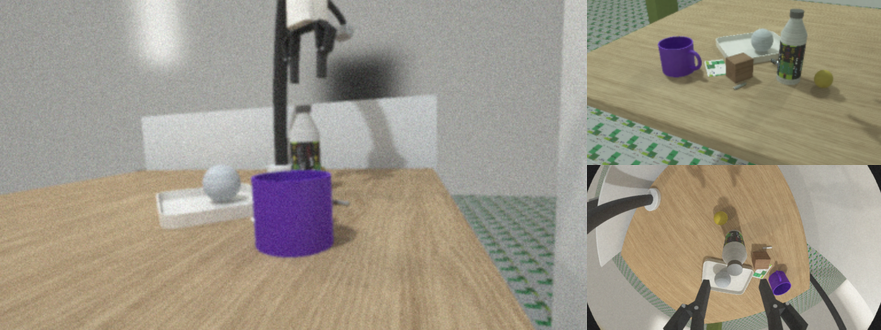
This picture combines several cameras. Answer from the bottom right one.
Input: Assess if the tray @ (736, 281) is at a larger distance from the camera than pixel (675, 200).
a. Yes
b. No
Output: a.
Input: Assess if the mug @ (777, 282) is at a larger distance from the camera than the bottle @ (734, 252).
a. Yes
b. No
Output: a.
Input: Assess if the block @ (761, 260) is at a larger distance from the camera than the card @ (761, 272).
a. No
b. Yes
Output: a.
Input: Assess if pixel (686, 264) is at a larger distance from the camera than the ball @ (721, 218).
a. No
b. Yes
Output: b.
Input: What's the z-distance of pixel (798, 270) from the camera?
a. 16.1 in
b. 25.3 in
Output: a.
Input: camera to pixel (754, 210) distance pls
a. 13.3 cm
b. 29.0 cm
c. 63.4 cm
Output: b.
